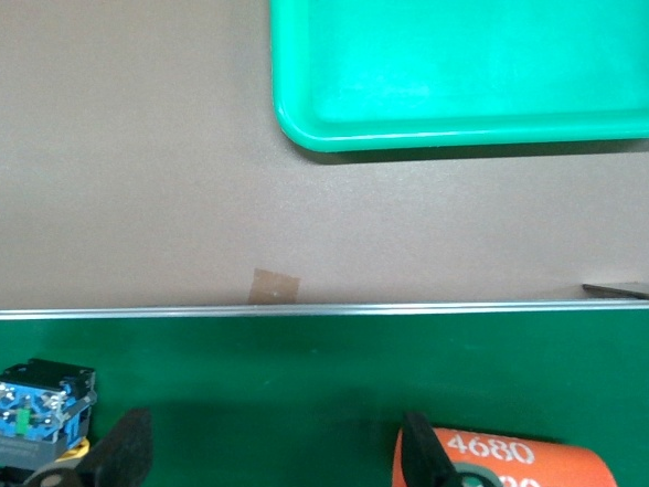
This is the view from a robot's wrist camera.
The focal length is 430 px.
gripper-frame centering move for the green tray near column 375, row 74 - right 5.3 cm and up 16.4 cm
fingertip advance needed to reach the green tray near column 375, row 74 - 11.4 cm
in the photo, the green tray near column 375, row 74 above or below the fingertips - above
